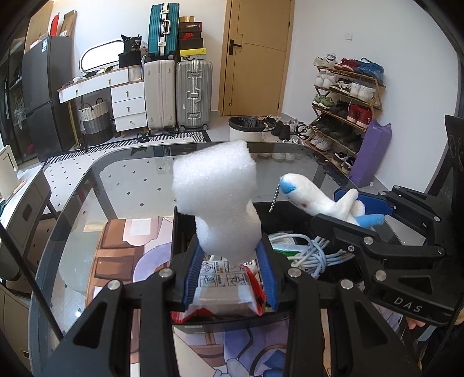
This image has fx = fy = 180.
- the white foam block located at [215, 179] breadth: 3.5 cm
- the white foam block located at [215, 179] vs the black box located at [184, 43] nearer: the white foam block
